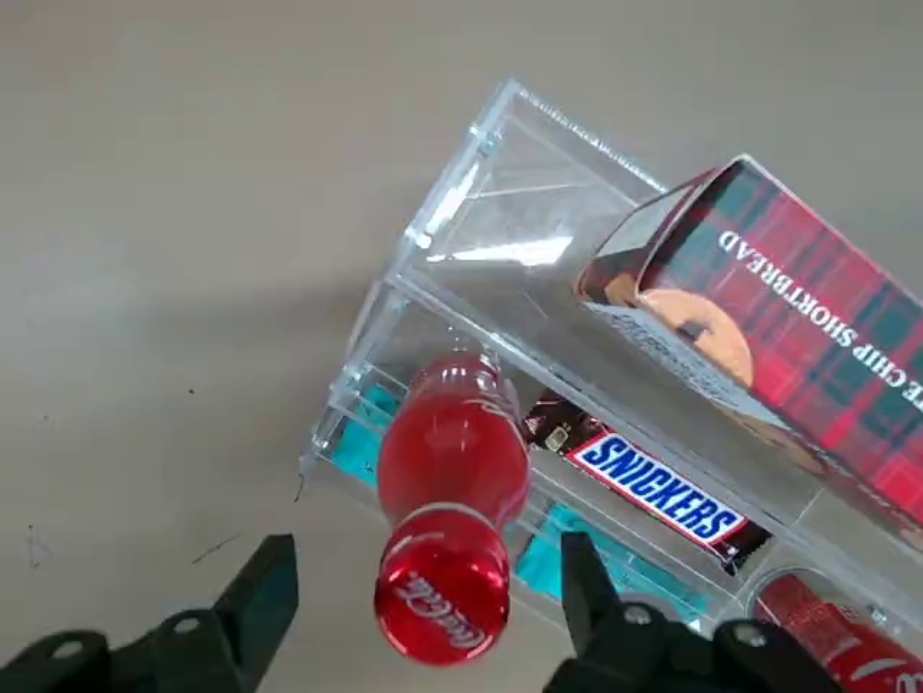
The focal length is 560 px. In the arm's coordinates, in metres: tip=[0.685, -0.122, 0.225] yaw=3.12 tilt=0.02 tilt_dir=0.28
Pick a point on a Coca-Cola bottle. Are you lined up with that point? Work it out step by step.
Coca-Cola bottle: at (453, 461)
Going straight down, the gripper lands at: (432, 544)
Error right in the picture ≈ 0.006 m
Error up in the picture ≈ 0.024 m
Picture right, in the arm's axes = (cos(yaw), sin(yaw)) = (cos(3.12), sin(3.12)) = (-1.000, 0.022)
Picture up, in the arm's axes = (-sin(yaw), cos(yaw)) = (-0.022, -1.000)
Move = error right × picture right + error up × picture up = 0.006 × (-1.000, 0.022) + 0.024 × (-0.022, -1.000) = (-0.007, -0.024) m
Target = tip + move = (0.685, -0.122) + (-0.007, -0.024) = (0.678, -0.146) m
Length of the move = √((-0.007)² + (-0.024)²) = 0.025 m
Lined up (within 0.02 m)? 0.025 ≥ 0.02, so no
